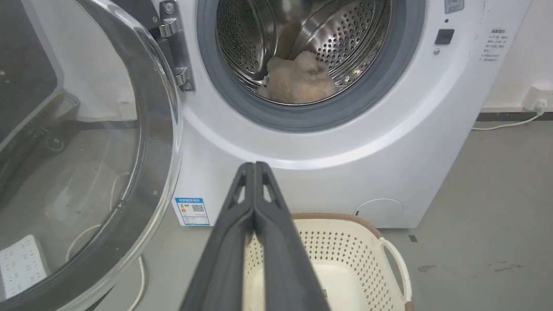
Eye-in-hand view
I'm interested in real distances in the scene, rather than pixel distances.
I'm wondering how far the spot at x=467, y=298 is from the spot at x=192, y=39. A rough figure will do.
0.76 m
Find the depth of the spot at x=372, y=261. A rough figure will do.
0.50 m, roughly.
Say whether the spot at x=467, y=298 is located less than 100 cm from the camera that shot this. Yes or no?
Yes.
